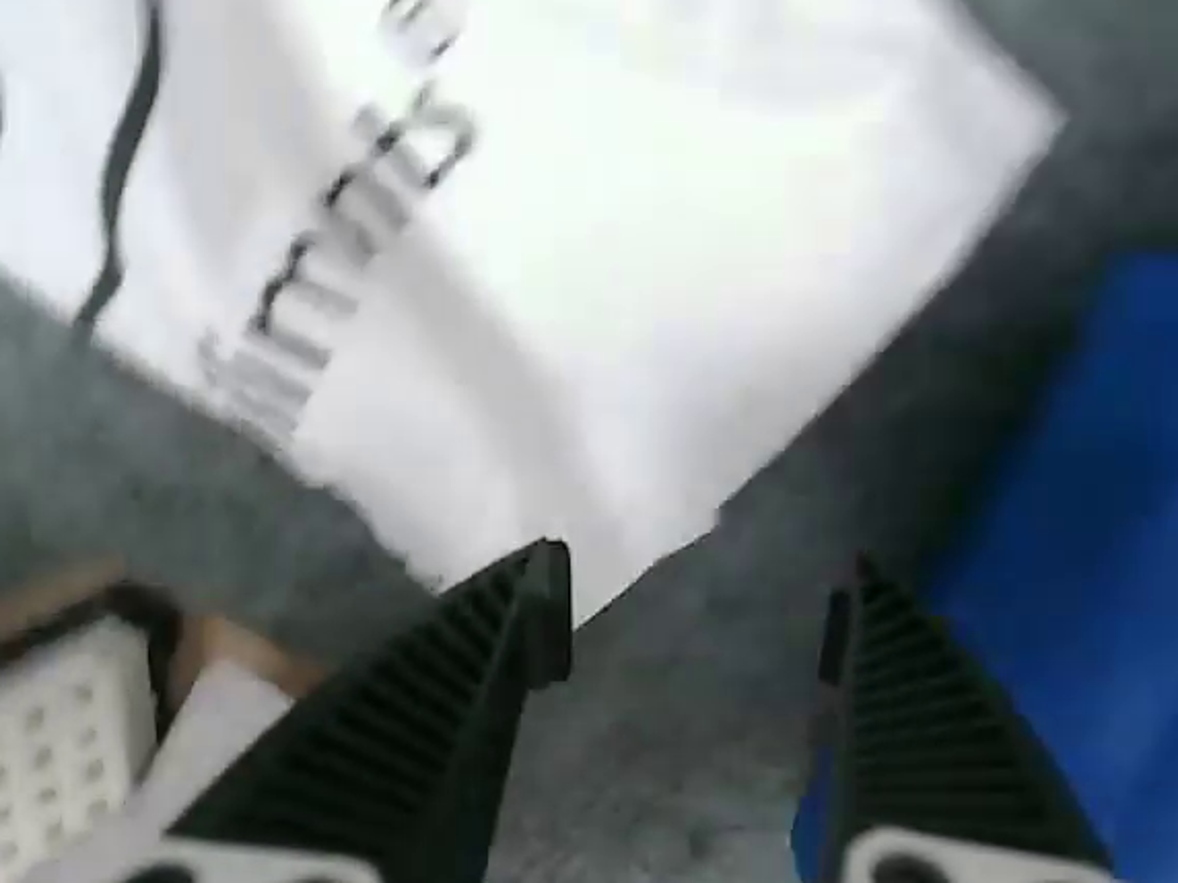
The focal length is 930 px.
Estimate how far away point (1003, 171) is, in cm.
18.5
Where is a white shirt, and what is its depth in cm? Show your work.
Location: (581, 194)
Endpoints: (7, 272), (952, 272)
Span in pixels = 952 − 7 = 945 px
Real span ≈ 18.1 cm
Distance = focal length × real span ÷ span in pixels = 930 × 18.1 ÷ 945 = 17.8 cm
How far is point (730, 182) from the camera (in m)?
0.179
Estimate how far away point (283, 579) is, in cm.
19.6
